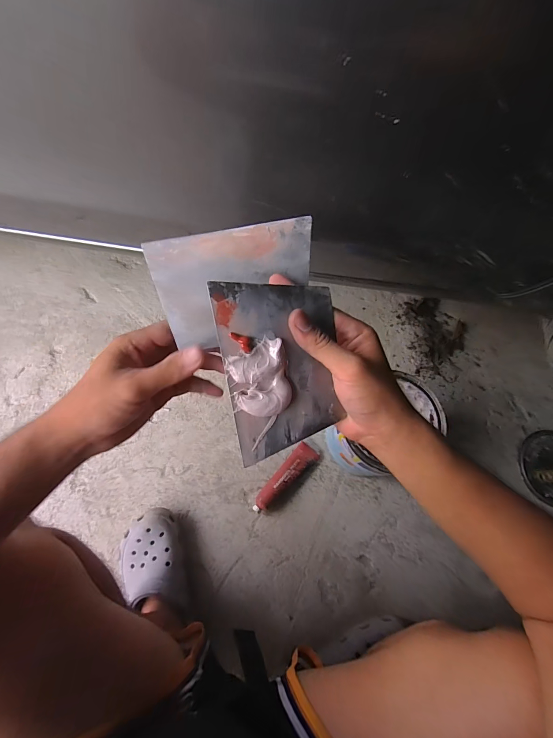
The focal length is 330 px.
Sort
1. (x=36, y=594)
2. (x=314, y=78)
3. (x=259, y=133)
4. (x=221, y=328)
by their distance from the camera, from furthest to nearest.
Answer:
(x=259, y=133) > (x=314, y=78) > (x=36, y=594) > (x=221, y=328)

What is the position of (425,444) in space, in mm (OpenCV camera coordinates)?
(121, 61, 269)

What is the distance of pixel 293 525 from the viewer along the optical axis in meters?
0.667

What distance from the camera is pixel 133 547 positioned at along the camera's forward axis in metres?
0.616

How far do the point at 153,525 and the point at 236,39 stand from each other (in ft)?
3.429

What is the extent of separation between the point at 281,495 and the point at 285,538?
0.279 feet

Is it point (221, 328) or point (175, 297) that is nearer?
point (221, 328)

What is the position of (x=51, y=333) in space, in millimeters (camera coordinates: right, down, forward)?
(-556, -89, 821)

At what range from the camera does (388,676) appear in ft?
1.043

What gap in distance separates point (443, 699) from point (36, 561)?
1.254ft

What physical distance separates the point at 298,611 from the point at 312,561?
8.7 cm

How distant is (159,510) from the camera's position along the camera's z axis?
0.640 meters

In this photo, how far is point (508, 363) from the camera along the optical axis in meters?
0.839

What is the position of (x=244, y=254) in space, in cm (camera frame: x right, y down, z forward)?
(-2.7, -9.8, 28.4)

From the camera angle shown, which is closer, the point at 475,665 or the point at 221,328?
the point at 221,328

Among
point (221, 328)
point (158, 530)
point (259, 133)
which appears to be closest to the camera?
point (221, 328)

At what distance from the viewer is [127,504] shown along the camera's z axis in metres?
0.676

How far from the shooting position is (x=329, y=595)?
62.9cm

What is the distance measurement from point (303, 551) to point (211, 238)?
606 millimetres

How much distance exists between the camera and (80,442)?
262 mm

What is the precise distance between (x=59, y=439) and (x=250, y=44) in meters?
0.927

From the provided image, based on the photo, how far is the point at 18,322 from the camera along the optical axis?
2.744ft

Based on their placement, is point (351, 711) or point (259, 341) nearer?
point (259, 341)
